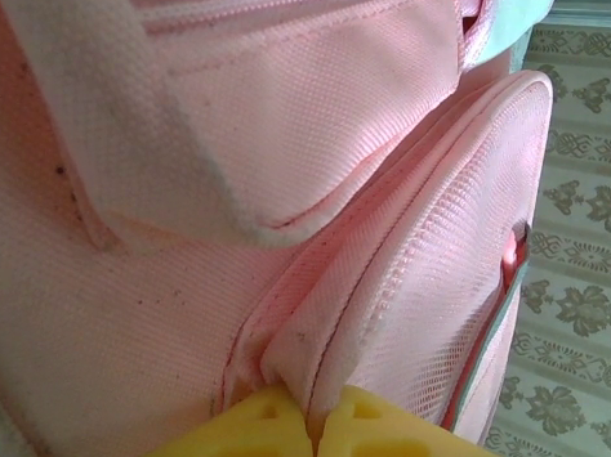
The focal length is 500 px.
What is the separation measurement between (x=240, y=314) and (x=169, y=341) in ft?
0.045

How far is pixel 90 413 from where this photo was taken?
0.077m

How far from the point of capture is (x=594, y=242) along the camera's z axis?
2.151 feet

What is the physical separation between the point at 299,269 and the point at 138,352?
3.2cm

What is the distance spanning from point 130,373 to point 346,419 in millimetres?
34

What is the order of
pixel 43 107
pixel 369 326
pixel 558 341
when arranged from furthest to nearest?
pixel 558 341 → pixel 369 326 → pixel 43 107

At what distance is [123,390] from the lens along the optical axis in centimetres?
7.8

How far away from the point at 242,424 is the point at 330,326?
0.020 meters

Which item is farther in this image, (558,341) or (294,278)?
(558,341)

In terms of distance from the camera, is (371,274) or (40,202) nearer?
(40,202)

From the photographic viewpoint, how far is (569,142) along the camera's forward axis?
0.681m

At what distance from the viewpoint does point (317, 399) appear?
77mm

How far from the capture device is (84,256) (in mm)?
66

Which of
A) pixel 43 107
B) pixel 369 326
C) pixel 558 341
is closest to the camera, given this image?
pixel 43 107

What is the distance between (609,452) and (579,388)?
8.2 centimetres

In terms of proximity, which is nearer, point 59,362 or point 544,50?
point 59,362

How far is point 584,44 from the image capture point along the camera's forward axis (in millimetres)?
682

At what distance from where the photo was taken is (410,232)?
94mm

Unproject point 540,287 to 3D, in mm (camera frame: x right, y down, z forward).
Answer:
(322, 81, 684)

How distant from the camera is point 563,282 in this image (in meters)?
0.670

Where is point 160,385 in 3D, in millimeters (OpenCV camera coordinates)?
(-24, 26, 82)

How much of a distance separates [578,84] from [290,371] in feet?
2.436

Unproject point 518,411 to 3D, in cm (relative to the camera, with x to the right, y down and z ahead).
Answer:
(29.3, 25.1, 68.4)
